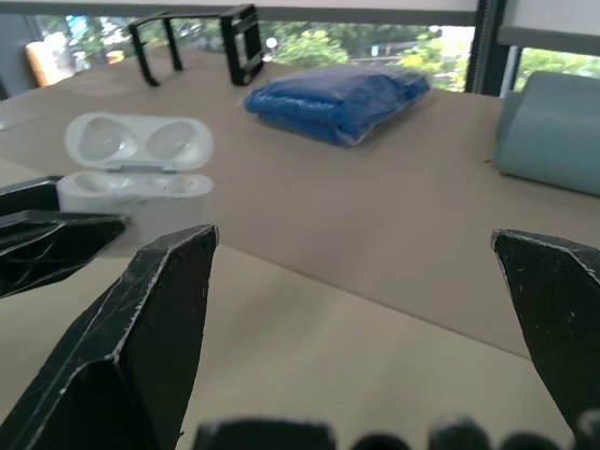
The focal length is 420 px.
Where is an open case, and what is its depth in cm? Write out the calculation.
Pixel: (139, 165)
Edges: (131, 244), (139, 117)
Size in pixels = sqrt((139 - 131)^2 + (244 - 117)^2) = 127 px
True size: about 4.9 cm
Depth = focal length * true size / size in pixels = 420 * 4.9 / 127 = 16.2 cm
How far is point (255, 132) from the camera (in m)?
0.46
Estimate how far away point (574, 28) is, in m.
0.62
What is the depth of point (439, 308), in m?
0.26
